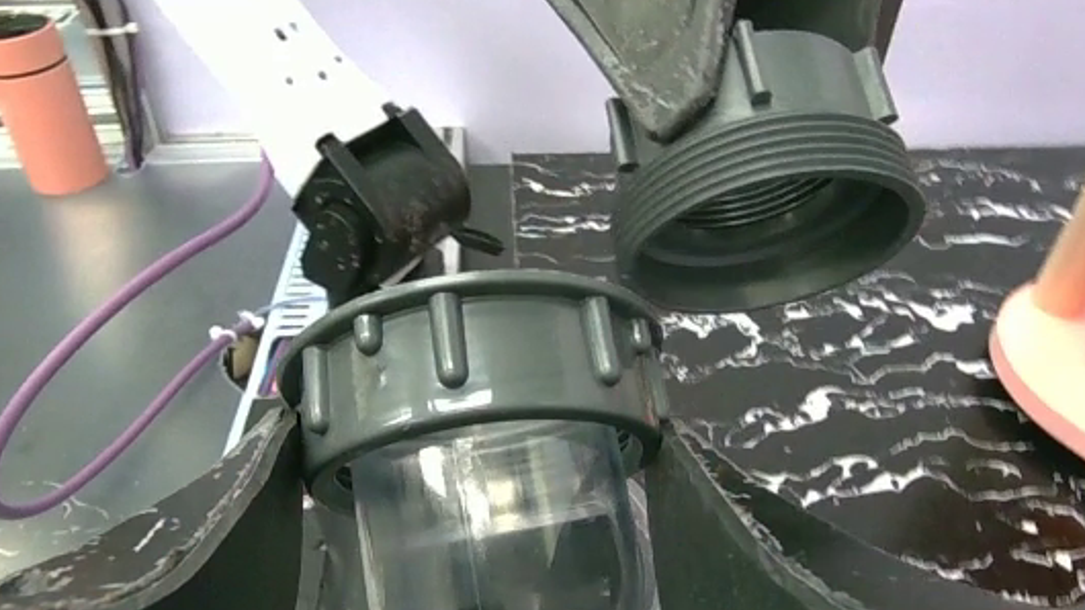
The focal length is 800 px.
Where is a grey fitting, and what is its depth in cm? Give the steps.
Pixel: (705, 199)
Endpoints: (618, 207), (889, 123)
Span in pixels = sqrt((889 - 618)^2 + (207 - 123)^2) = 284 px
Actual span ≈ 4.9 cm
Distance = focal length * actual span / span in pixels = 800 * 4.9 / 284 = 13.8 cm
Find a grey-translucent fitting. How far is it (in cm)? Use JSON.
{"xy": [463, 349], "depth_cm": 11.2}
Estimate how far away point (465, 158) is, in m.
0.74
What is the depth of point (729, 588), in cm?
9.8
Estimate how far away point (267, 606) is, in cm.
11.1
